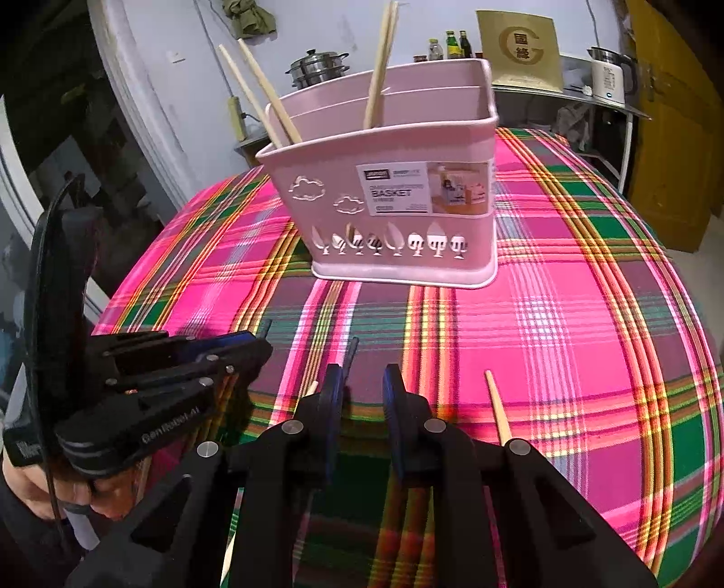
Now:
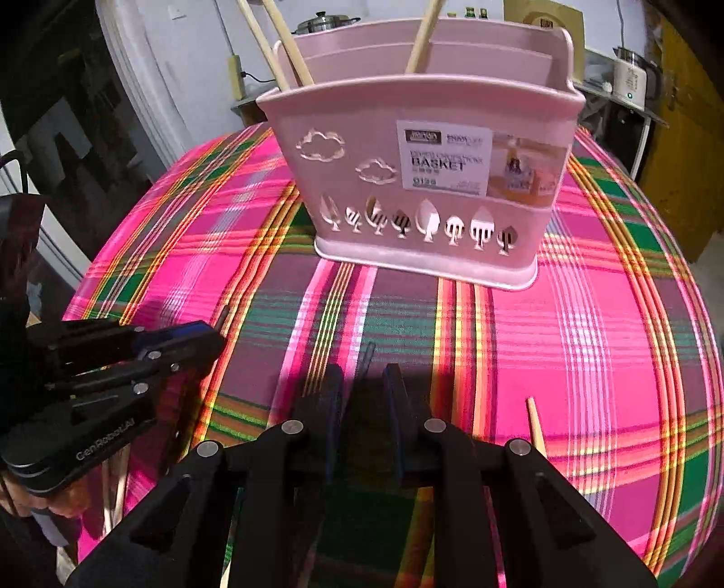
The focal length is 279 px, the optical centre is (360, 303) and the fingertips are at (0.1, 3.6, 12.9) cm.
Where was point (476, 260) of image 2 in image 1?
[438, 266]
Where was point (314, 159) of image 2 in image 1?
[303, 199]
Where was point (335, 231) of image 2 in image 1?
[325, 255]
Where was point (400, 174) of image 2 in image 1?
[366, 204]
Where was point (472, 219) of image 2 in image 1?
[427, 233]
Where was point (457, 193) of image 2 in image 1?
[411, 214]
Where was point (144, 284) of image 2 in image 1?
[167, 309]
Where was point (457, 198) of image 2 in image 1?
[412, 218]
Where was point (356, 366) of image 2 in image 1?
[344, 358]
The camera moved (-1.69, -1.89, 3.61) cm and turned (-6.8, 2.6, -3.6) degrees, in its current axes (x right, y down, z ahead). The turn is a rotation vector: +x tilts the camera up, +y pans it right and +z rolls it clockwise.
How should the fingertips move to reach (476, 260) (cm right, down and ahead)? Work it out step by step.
Match in image 1: (438, 266)
Lens distortion: too large to triangulate
Depth by eye ≈ 14.0 cm
Right of the camera ≈ 6.3 cm
Down from the camera ≈ -2.3 cm
From the fingertips = (right, down, depth) - fingertips = (6.3, -2.3, 14.0) - (0.1, 3.6, 12.9) = (6.2, -5.9, 1.1) cm
Between the fingers? no
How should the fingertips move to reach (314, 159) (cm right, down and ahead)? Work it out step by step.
Match in image 1: (303, 199)
Lens distortion: large, but it mostly cancels out here
With the camera's turn undone = (303, 199) rotated by (6.8, -2.6, 3.6) degrees = (294, 154)
Parallax in x = 294 - 314 = -20 px
Pixels from centre = 294 - 360 = -66 px
Depth = (focal length · move right - pixels from centre · move ahead) / parallax = (279 · (-1.69) - (-66) · 3.61) / (-20) = (-471.51 - (-238.26)) / (-20) = -233.25 / (-20) = 11.7 cm
Right of the camera ≈ -2.1 cm
Down from the camera ≈ -6.7 cm
From the fingertips = (right, down, depth) - fingertips = (-2.1, -6.7, 11.7) - (0.1, 3.6, 12.9) = (-2.2, -10.3, -1.2) cm
Between the fingers? no
